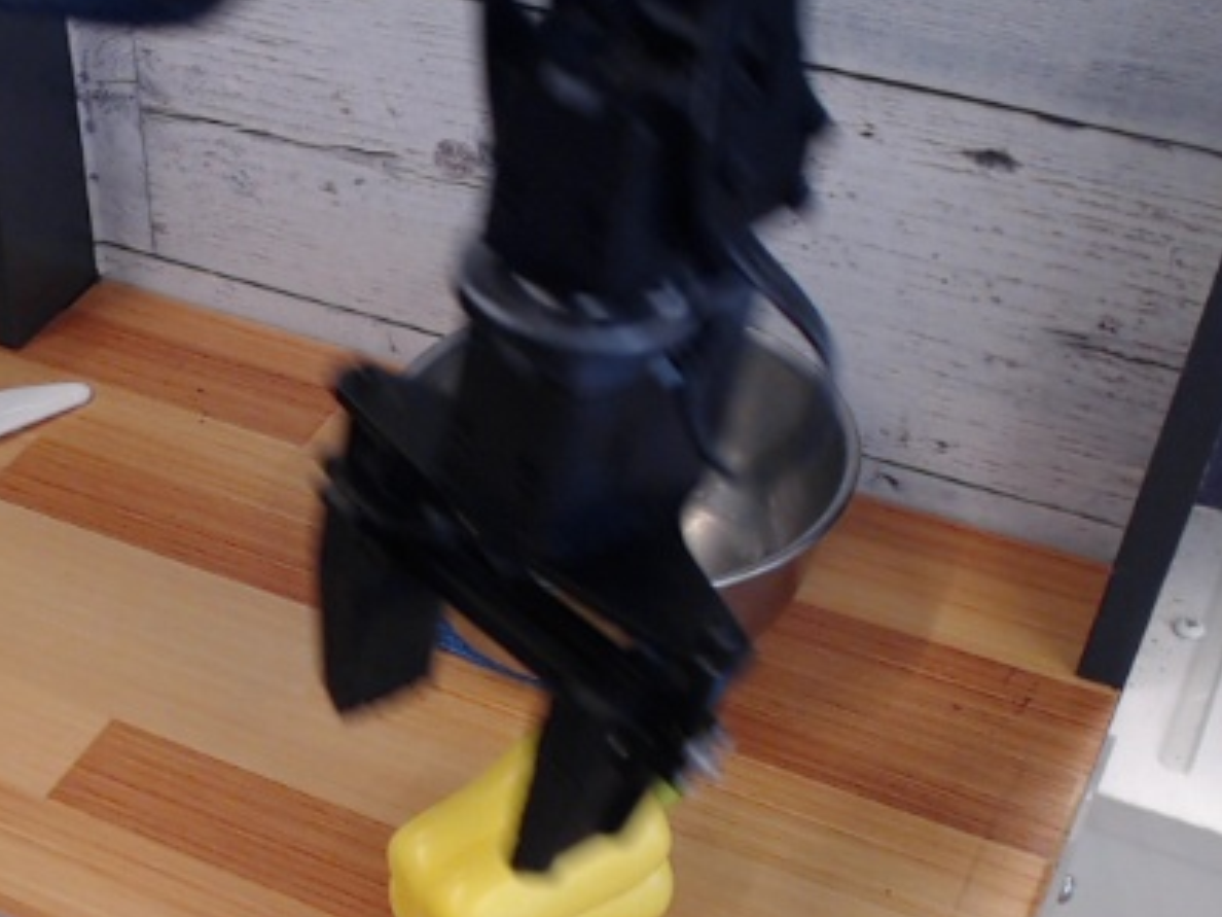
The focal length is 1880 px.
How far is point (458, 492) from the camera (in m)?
0.34
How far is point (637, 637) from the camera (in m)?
0.33
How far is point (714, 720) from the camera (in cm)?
32.5
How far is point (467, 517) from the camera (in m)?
0.33
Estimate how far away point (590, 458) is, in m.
0.32
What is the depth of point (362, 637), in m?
0.38
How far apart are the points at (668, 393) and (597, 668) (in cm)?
4.9
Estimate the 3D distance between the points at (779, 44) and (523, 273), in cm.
5.2
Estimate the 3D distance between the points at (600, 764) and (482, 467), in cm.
5.6
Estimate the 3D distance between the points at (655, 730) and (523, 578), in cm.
4.3
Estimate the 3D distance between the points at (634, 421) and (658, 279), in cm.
2.7
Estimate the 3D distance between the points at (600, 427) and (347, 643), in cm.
8.3
